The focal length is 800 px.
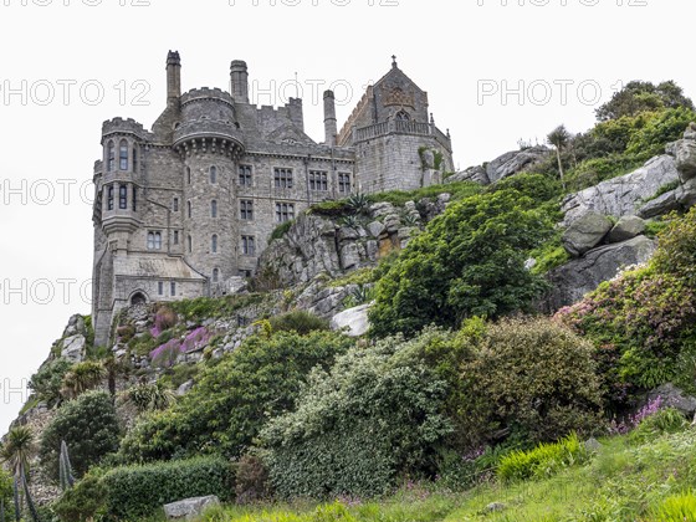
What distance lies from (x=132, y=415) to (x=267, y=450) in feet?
59.1

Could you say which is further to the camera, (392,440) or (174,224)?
(174,224)

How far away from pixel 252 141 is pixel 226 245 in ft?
32.6

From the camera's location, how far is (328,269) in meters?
52.5

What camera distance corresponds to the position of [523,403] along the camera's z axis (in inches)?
705

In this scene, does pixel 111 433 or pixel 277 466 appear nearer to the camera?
pixel 277 466

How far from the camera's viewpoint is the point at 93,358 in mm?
53083

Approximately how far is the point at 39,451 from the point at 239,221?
86.5ft

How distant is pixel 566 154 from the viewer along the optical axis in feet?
162

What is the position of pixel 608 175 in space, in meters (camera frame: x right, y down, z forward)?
(13.39, -4.38, 41.25)

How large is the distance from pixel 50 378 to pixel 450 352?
127ft

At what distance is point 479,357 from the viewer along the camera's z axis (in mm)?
19220

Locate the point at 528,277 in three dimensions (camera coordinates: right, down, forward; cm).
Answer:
(593, 55, 2631)

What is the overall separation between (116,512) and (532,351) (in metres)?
12.9

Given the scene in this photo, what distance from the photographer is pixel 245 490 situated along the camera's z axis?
74.5 feet

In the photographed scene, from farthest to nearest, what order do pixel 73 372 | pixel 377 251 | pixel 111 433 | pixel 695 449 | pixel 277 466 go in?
1. pixel 377 251
2. pixel 73 372
3. pixel 111 433
4. pixel 277 466
5. pixel 695 449

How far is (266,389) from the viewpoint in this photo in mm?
26325

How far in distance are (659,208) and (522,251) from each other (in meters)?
5.81

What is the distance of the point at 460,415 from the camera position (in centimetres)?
1881

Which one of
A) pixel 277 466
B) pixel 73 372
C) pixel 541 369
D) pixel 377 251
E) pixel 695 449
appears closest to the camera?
pixel 695 449

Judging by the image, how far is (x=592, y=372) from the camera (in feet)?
59.9

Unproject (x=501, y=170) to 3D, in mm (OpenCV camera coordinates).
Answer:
(11045, -6485, 57749)
